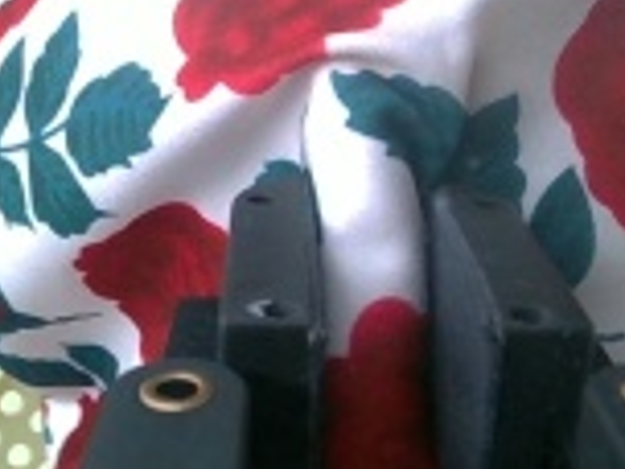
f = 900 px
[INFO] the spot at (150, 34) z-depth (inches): 4
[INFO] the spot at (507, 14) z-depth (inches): 4
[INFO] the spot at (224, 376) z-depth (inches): 3
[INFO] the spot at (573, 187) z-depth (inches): 4
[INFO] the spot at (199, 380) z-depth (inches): 3
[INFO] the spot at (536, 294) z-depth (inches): 3
